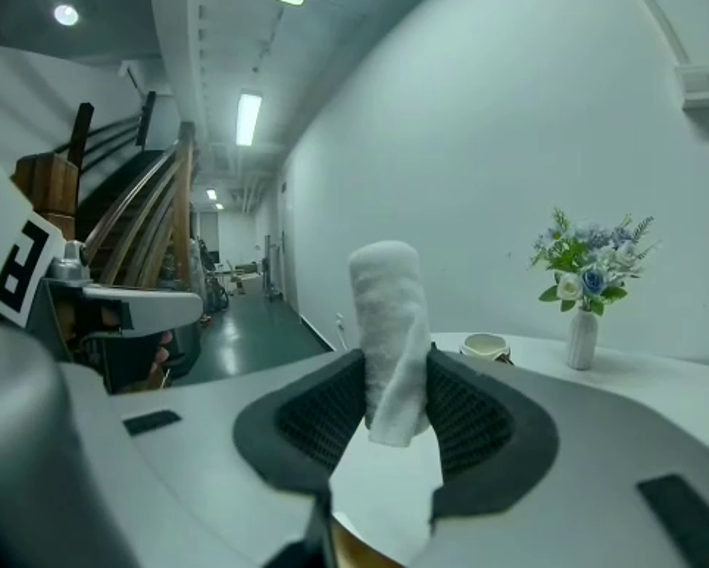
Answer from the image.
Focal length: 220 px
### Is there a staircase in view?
Yes, there is a staircase on the left.

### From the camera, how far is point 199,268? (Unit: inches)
103.6

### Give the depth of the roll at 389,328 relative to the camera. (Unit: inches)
4.3

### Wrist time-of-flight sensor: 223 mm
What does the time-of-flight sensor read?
The time-of-flight sensor reads 223 mm.

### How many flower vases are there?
There is one flower vase.

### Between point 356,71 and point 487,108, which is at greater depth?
point 356,71

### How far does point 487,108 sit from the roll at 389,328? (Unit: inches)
29.3

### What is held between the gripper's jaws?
A rolled white towel

